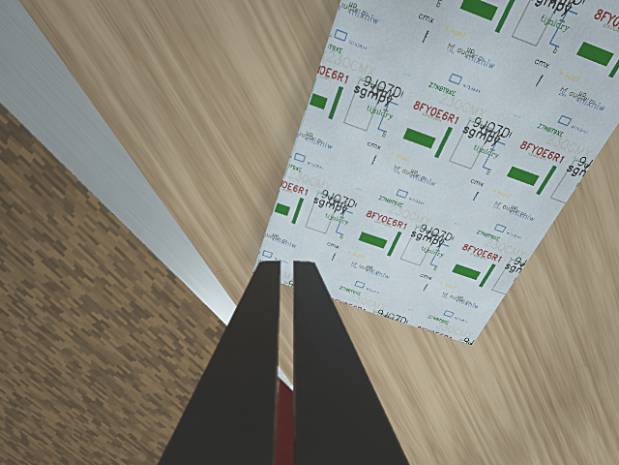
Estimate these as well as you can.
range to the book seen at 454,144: 144mm.
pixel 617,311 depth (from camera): 186mm.
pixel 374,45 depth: 131mm.
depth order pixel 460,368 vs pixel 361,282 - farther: Pixel 460,368.
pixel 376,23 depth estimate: 128mm.
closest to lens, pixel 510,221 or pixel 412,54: Pixel 412,54.
